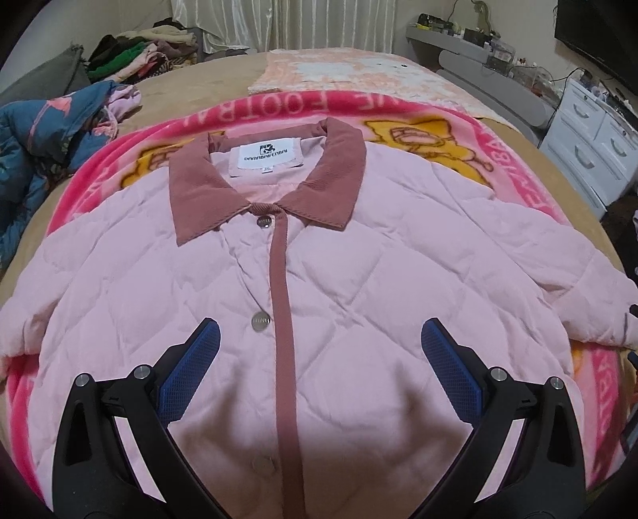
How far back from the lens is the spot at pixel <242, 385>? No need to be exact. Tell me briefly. The distance from the camera to the spot at pixel <242, 385> is 13 cm.
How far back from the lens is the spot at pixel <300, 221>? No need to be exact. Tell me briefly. The distance from the camera to the spot at pixel <300, 221> is 21 cm.
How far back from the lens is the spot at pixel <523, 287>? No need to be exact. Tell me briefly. The distance from the camera to the spot at pixel <523, 287> is 15 cm.
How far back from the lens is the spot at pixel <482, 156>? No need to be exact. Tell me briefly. The distance from the camera to the spot at pixel <482, 156> is 33 cm.
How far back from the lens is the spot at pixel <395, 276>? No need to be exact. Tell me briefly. The distance from the camera to the spot at pixel <395, 276> is 18 cm.
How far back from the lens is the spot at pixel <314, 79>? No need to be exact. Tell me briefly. The distance from the camera to the spot at pixel <314, 79> is 56 cm.
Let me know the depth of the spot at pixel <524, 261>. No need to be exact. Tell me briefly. The spot at pixel <524, 261> has a depth from the camera of 17 cm.
